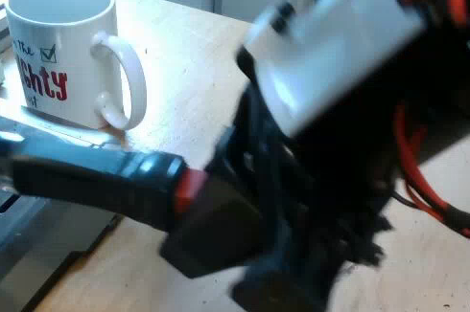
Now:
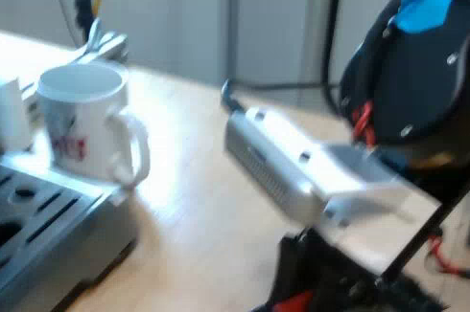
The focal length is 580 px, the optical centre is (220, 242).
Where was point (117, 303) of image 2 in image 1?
[114, 275]
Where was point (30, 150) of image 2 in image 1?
[0, 89]
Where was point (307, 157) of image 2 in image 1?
moved
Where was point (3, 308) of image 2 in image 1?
out of view
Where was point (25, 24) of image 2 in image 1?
out of view
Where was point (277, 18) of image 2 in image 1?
out of view
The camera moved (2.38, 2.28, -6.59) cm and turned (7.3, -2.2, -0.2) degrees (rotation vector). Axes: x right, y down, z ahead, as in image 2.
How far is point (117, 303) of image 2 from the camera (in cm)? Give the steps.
Same point in image 1: (114, 275)
Lens distortion: small
Corrected for the turn = (114, 275) rotated by (-7.3, 2.2, 0.2) degrees = (135, 349)
Disparity in y = 349 - 303 = 46 px
Pixels from centre = 349 - 242 = 107 px
Depth = (focal length · move down - pixels from centre · move ahead) / disparity = (580 · 2.28 - 107 · (-6.59)) / 46 = (1322.4 - (-705.13)) / 46 = 2027.53 / 46 = 44.1 cm
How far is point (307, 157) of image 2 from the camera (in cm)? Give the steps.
Same point in image 1: it moved, so can't triangulate
Depth ≈ 31.4 cm
